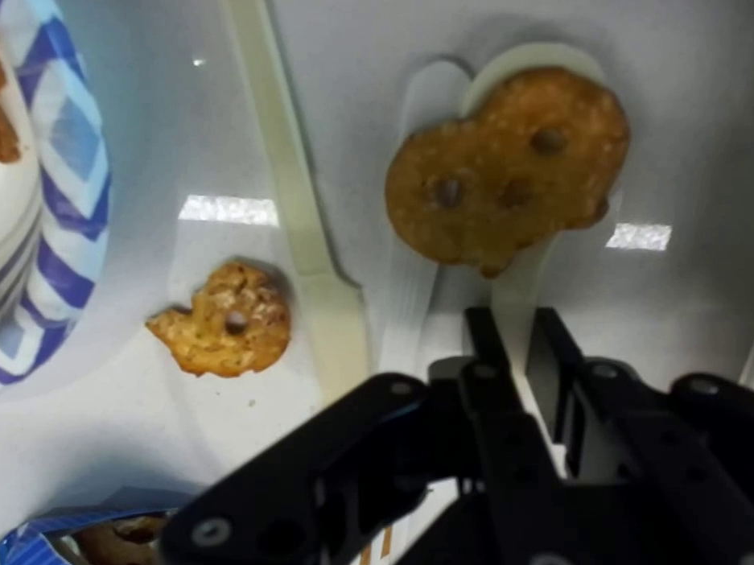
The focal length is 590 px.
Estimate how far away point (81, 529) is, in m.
0.184
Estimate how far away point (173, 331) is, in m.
0.173
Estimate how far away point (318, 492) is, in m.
0.093
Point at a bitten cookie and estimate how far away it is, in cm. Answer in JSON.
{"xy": [502, 175], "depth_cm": 14.5}
